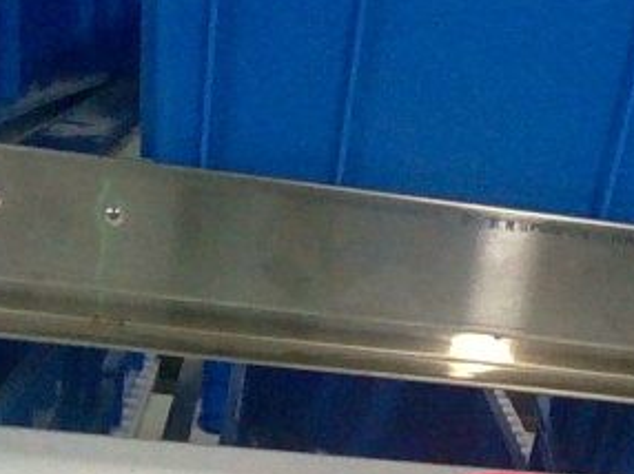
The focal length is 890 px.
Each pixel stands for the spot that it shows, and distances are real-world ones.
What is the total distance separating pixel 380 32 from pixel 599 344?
196mm

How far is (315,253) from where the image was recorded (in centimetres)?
43.6

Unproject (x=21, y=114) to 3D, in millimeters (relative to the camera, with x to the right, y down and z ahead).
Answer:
(-186, -76, 583)

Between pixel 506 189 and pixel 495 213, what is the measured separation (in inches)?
0.63

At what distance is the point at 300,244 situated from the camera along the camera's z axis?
43.4 centimetres

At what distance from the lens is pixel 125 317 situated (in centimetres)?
44.9

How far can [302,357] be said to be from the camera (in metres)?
0.46

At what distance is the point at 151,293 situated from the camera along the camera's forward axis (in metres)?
0.44

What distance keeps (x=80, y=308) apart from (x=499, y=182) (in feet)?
0.71

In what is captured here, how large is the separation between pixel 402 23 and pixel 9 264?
0.22 metres

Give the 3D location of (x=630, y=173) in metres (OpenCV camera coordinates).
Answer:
(0.156, -0.031, 0.441)

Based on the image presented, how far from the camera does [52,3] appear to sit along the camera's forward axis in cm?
63.4

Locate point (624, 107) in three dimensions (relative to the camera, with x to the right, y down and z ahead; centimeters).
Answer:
(14.7, -6.1, 42.8)

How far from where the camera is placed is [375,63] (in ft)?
1.38

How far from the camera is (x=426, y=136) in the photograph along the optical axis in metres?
0.43

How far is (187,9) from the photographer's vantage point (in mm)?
416

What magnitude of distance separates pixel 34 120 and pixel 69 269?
0.601 feet

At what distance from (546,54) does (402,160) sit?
82 mm
